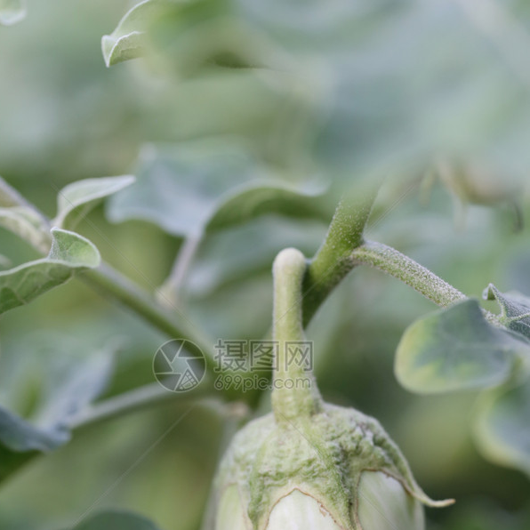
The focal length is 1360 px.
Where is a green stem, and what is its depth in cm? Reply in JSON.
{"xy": [291, 341], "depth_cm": 30.0}
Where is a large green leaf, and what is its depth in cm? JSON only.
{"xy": [209, 188], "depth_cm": 43.1}
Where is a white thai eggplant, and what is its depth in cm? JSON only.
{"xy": [317, 501], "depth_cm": 28.8}
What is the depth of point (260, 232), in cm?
46.9
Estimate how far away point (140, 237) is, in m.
0.557
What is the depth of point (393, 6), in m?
0.239
